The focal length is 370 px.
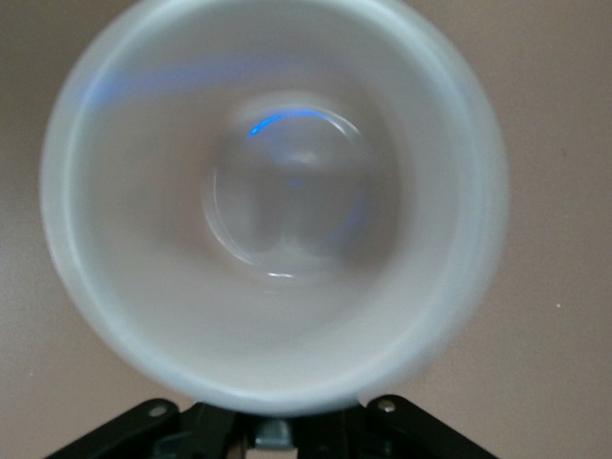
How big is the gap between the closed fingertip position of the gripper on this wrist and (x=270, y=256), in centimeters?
4.9

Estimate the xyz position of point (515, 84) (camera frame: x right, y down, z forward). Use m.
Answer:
(0.087, -0.061, 0.154)

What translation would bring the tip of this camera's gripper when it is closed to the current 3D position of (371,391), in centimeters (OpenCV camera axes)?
(4.0, 1.5, 0.7)

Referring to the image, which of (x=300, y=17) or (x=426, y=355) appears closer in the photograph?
(x=300, y=17)

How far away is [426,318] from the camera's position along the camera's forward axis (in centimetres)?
15.4

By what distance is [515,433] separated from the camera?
165 mm

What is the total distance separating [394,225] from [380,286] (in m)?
0.03

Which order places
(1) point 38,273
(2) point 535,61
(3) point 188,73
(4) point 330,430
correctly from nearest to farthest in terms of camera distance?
(4) point 330,430
(3) point 188,73
(2) point 535,61
(1) point 38,273

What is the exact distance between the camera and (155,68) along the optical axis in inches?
4.18

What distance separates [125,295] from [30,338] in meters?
0.14

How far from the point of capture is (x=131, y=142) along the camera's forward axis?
0.11 m

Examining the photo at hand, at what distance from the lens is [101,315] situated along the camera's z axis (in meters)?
0.09

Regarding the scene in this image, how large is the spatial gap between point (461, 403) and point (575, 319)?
0.06 meters

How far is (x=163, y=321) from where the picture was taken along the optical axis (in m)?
0.10

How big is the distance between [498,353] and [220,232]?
135 millimetres

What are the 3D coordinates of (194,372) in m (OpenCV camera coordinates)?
(-0.030, 0.037, 0.096)

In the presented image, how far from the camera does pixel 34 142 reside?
18.1 cm

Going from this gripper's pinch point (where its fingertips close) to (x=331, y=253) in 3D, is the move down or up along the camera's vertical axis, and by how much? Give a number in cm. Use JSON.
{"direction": "up", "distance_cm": 5.0}

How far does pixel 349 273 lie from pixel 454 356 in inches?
2.41

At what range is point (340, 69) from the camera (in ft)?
0.44

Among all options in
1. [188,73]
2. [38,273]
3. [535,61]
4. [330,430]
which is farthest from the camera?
[38,273]

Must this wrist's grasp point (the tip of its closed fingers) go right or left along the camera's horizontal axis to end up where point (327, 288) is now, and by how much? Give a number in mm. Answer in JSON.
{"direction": "right", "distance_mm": 19}

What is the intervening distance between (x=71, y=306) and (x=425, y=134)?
189 mm

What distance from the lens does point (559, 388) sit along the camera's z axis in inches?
6.35

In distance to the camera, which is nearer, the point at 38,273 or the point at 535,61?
the point at 535,61

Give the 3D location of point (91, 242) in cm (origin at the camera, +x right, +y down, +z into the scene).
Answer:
(-5.3, 0.3, 9.0)

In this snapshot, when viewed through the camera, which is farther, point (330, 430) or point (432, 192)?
point (432, 192)
